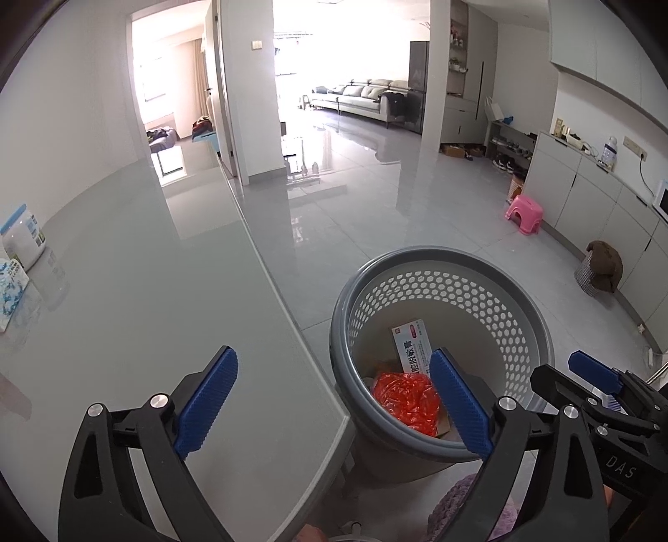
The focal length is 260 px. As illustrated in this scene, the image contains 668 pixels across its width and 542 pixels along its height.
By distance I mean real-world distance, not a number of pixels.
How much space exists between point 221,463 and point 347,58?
21.718ft

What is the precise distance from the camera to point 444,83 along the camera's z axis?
7.385 ft

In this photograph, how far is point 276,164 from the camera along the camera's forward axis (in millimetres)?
2233

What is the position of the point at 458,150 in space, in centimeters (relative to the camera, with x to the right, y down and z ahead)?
(165.6, -172.1, 280.8)

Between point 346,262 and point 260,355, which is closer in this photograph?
point 260,355

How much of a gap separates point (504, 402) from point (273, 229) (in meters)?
1.666

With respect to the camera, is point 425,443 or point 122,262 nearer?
point 425,443

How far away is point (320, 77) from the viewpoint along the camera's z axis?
5.037m

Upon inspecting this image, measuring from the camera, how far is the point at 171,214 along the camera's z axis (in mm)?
378

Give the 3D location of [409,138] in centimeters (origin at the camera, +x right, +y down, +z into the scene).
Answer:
(113.4, -212.7, 333.3)

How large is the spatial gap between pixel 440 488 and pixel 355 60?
6554mm

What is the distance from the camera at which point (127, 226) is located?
0.367 metres

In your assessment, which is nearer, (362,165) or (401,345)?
(401,345)

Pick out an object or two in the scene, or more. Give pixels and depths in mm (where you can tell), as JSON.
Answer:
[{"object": "white canister", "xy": [21, 242]}, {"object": "crumpled red plastic bag", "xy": [405, 396], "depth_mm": 314}, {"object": "tissue pack", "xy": [11, 292]}, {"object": "white medicine box", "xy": [411, 346], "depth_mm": 364}, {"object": "pink stool", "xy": [524, 213], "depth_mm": 1596}, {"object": "grey perforated basket", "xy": [443, 254], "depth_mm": 323}]

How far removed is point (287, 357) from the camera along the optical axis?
0.655ft

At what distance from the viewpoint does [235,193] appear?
6.720 ft

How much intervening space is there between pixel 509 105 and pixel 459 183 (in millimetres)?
2015

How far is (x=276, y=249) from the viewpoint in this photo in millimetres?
1480
